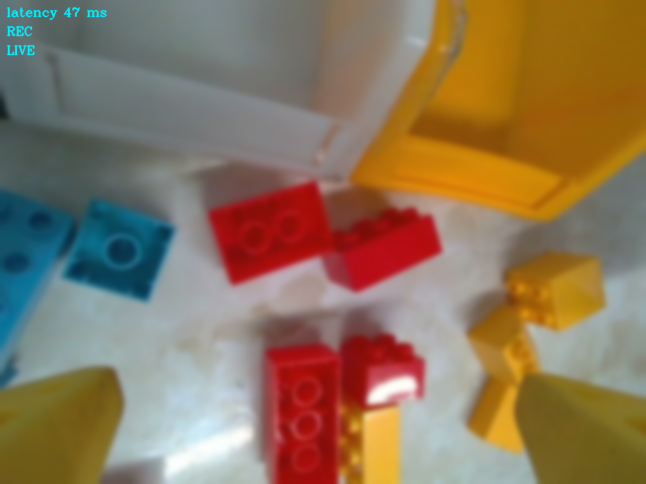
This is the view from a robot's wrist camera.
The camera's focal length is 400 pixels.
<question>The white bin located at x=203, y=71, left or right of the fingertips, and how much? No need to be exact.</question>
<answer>5 centimetres left</answer>
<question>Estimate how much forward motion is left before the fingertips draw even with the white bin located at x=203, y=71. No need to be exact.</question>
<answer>~12 centimetres</answer>
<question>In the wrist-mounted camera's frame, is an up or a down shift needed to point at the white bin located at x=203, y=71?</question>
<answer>Up</answer>
